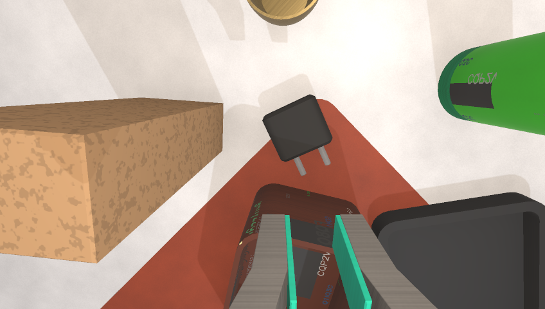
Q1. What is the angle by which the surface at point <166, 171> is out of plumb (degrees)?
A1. 0

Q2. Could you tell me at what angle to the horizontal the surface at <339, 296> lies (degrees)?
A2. 90

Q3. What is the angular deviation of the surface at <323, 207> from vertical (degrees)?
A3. 0

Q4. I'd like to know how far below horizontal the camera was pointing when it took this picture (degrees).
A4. 76

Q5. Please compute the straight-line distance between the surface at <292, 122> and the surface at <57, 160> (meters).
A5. 0.134

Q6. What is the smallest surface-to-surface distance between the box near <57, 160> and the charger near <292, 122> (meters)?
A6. 0.031

